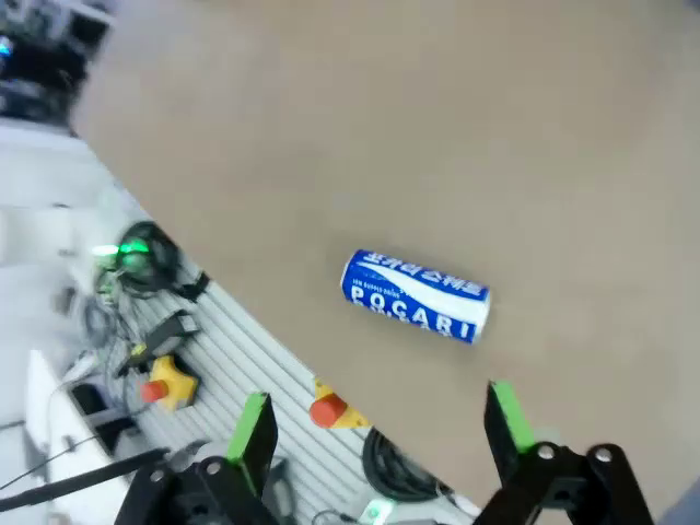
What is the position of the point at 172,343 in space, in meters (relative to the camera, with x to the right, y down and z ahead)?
(-0.320, 0.136, 0.669)

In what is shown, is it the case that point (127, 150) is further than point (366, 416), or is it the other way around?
point (127, 150)

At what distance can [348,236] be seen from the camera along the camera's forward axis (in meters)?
0.421

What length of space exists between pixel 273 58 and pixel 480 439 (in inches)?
20.25

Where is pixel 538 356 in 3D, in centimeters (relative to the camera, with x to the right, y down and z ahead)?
(18.5, 8.3, 34.4)

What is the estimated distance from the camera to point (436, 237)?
382mm

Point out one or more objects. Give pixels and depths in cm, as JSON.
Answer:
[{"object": "red button", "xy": [327, 411], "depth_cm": 46.7}, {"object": "can", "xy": [416, 296], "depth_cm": 34.1}]

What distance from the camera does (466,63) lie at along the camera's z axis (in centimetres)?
35.8

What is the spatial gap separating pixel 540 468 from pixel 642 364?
324 mm

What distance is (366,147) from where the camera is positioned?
408 millimetres

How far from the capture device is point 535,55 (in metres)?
0.327

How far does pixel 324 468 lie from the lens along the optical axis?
0.583 m

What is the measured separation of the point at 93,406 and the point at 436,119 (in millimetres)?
1024

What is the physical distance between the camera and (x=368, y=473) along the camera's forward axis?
0.513m

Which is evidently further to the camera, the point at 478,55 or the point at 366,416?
the point at 366,416

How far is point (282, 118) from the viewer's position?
45.1 centimetres

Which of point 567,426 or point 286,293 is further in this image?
point 286,293

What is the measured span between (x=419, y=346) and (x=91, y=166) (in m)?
2.001
